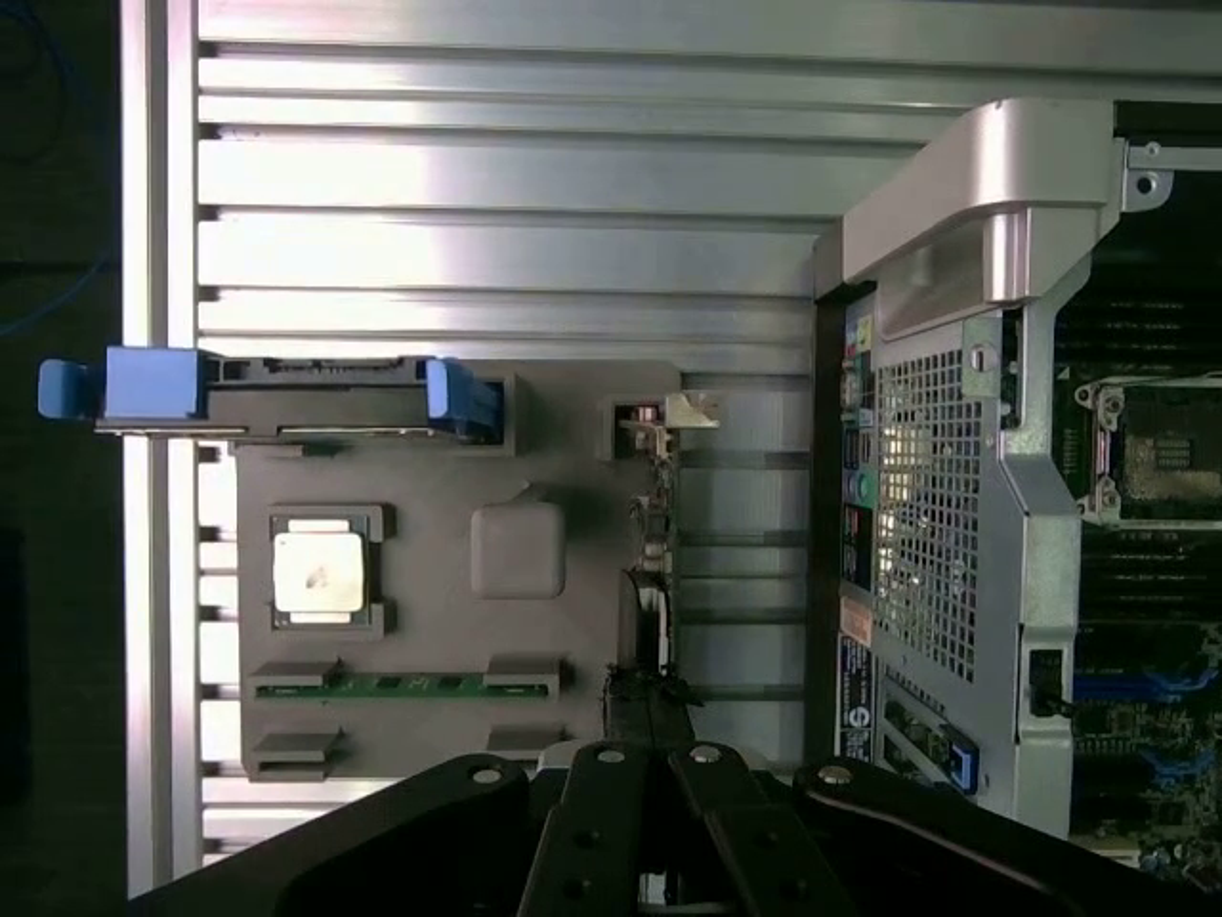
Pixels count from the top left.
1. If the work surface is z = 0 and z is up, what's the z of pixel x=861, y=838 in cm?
About 28.5 cm
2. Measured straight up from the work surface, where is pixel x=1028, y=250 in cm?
About 16.5 cm
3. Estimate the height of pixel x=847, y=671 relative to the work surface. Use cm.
About 1.6 cm
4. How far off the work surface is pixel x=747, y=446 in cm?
About 0.0 cm
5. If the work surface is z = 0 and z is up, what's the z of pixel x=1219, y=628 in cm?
About 1.7 cm
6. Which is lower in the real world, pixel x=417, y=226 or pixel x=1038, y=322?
Pixel x=417, y=226
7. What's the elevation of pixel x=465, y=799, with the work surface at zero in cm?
About 28.5 cm
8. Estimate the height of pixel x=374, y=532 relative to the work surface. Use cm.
About 1.6 cm
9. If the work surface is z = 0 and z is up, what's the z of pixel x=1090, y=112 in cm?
About 17.0 cm
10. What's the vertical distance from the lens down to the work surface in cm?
About 37.9 cm
